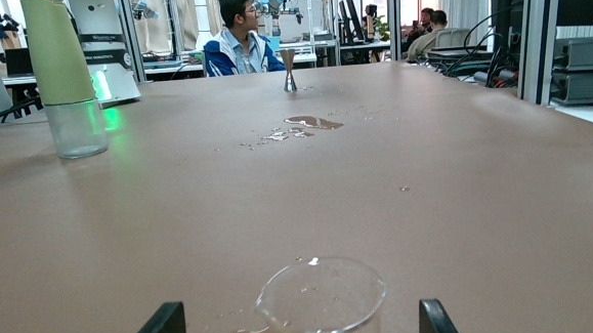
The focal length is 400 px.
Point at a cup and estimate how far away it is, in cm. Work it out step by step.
Position in the image: (322, 302)
Opposite edges: (272, 330), (379, 330)
Span in the image = 379 - 272 = 107 px
Physical span ≈ 5.9 cm
Distance = focal length × physical span / span in the image = 400 × 5.9 / 107 = 22.1 cm
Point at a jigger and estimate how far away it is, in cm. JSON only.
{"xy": [288, 53], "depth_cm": 115.7}
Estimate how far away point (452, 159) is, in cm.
47.4
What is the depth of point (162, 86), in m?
1.565
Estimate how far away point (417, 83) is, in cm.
110.4
